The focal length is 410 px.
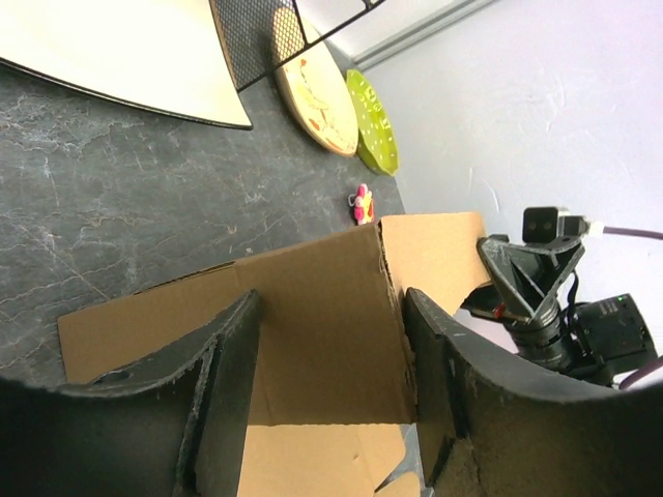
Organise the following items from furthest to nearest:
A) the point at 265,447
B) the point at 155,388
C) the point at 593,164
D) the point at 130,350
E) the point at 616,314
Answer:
the point at 593,164
the point at 616,314
the point at 265,447
the point at 130,350
the point at 155,388

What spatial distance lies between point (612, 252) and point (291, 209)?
58.2 cm

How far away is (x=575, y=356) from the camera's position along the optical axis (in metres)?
0.415

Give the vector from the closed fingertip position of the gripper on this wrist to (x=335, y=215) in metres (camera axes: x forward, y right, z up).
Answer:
(0.376, -0.001, 0.062)

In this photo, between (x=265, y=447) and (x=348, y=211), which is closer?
(x=265, y=447)

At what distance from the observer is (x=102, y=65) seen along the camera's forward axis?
0.237 m

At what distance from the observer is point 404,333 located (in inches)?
5.08

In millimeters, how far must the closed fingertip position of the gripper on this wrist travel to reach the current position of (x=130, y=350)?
102

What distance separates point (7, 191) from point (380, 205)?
54.3 centimetres

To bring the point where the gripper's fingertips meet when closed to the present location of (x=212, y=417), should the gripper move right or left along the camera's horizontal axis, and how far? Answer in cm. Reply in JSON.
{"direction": "left", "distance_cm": 2.6}

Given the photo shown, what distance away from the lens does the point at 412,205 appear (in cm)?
83.1

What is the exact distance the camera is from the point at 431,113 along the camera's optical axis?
2.632ft

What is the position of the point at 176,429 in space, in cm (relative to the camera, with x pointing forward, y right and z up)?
(7.1, -2.8, -3.2)

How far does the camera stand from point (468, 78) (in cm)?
76.8

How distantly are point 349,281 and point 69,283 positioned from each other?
0.171 meters

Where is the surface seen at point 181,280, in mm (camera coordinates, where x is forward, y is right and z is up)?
(170, -65, -13)

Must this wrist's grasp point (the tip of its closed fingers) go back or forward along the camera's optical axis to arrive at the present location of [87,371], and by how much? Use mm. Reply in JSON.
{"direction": "forward", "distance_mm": 48}

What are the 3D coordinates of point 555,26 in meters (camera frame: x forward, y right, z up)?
(0.700, 0.380, 0.390)

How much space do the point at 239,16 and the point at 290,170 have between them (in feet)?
0.608

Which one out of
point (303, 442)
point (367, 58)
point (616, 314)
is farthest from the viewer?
point (367, 58)

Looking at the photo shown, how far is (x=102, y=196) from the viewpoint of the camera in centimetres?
24.8

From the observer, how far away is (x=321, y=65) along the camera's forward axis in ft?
1.930

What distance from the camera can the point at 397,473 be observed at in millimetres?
473

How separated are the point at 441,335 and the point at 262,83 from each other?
43.1 cm

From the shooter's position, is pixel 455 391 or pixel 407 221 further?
pixel 407 221

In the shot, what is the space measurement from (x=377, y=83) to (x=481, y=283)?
2.128ft

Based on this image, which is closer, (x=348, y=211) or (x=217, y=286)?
(x=217, y=286)
